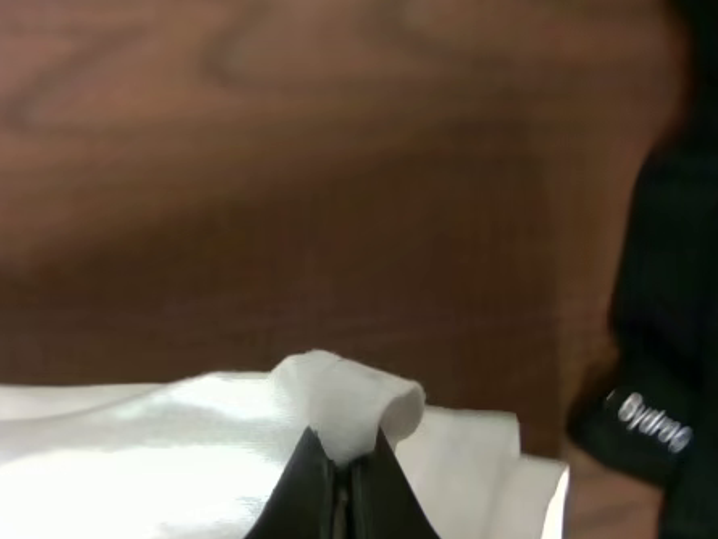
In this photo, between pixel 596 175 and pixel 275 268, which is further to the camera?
pixel 275 268

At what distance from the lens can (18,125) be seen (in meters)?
0.307

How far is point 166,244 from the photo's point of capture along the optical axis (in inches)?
11.34

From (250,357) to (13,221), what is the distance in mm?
171

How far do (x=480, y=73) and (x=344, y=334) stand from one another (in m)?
0.145

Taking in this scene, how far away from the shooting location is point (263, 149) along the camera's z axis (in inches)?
10.87

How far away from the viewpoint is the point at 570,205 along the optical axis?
0.246m

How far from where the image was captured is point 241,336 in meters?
0.280

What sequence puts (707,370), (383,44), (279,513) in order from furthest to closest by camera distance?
(383,44) > (707,370) > (279,513)

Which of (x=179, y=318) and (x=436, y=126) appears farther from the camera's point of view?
(x=179, y=318)

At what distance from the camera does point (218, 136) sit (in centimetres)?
28.1

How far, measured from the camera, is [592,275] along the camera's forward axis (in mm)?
245

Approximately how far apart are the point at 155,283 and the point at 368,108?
0.150 m

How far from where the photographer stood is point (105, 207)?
29.6 cm

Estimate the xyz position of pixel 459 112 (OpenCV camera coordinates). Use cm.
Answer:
(4.9, -7.7, 25.6)

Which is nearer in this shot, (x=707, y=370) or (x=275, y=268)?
(x=707, y=370)

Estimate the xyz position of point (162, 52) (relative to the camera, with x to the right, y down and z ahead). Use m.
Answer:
(-0.110, -0.121, 0.287)

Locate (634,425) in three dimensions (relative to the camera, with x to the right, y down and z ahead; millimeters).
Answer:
(118, 66, 225)

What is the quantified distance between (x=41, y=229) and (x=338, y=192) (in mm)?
183

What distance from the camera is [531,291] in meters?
0.250

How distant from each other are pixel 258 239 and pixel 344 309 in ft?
0.193

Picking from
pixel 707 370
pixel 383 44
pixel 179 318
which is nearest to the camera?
pixel 707 370

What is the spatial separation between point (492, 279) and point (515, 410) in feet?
0.209
